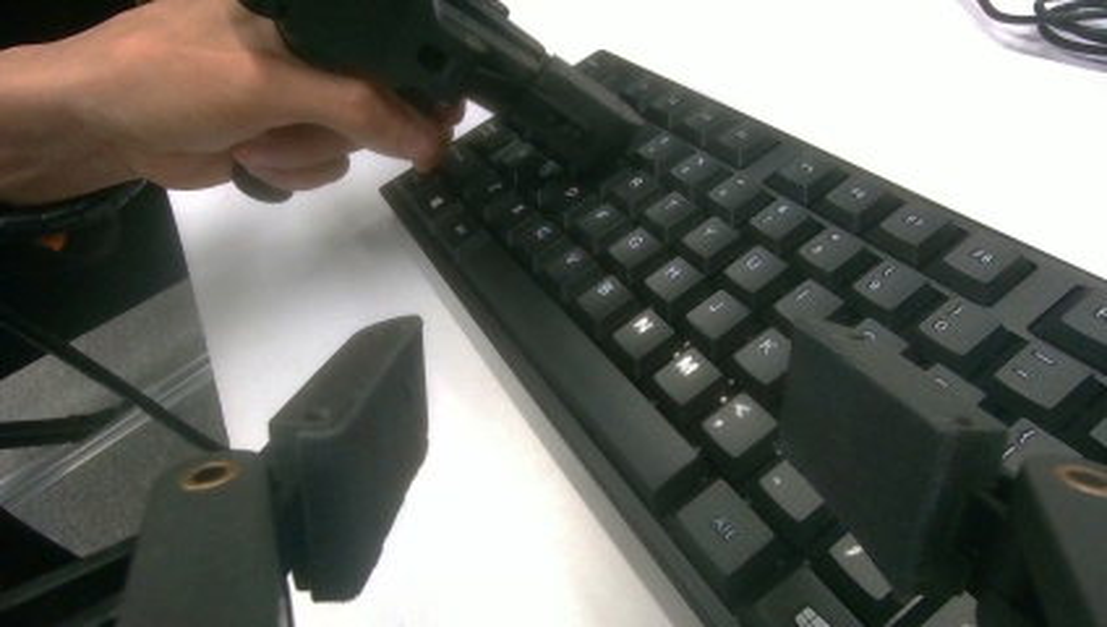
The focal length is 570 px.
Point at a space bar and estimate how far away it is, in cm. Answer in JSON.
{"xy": [656, 461], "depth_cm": 13.9}
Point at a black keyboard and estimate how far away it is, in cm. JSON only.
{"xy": [635, 273], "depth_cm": 17.9}
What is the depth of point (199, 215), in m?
0.308
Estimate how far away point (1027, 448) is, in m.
0.117
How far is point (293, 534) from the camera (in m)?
0.067
